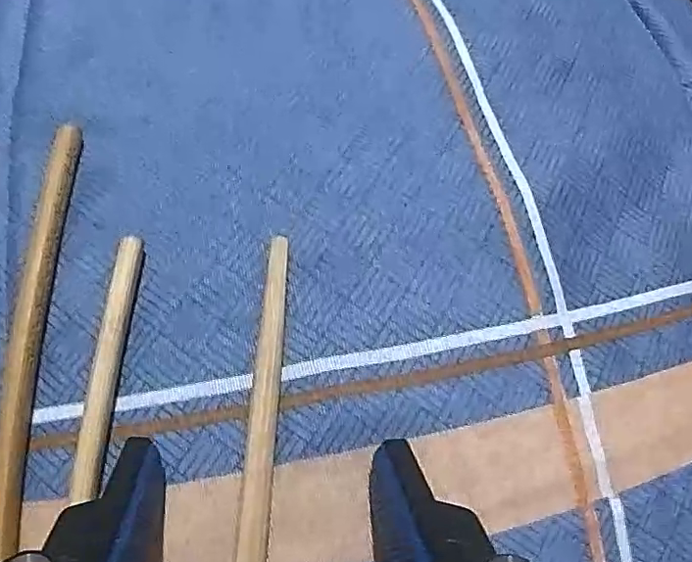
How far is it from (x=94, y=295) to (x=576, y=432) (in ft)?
0.399

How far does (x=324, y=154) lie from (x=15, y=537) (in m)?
0.124

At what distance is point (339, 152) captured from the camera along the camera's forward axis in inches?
6.32

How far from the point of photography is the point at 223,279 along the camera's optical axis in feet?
0.466

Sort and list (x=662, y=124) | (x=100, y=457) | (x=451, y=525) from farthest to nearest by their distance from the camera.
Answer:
(x=662, y=124)
(x=100, y=457)
(x=451, y=525)

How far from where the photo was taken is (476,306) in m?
0.146

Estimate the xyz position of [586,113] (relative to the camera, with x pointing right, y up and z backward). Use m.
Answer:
(0.078, 0.053, -0.177)

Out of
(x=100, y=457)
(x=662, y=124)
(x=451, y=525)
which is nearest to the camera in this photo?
(x=451, y=525)

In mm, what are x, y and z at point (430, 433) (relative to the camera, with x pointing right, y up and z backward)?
(20, -34, -132)

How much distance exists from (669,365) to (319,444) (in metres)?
0.096

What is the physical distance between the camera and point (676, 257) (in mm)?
159

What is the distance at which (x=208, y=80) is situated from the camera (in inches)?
6.59

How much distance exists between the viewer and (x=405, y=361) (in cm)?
13.8

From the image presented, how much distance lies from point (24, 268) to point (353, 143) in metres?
0.093

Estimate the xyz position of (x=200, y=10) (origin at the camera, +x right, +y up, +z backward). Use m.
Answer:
(-0.046, 0.090, -0.180)

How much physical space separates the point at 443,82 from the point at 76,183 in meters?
0.111

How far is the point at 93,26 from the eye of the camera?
6.86 inches

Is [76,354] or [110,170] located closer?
[76,354]

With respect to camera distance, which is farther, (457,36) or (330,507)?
(457,36)

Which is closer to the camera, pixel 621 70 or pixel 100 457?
pixel 100 457

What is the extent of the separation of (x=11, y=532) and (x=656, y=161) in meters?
0.207

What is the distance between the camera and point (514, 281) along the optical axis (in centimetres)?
15.0

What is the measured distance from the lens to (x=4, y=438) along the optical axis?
0.379 ft
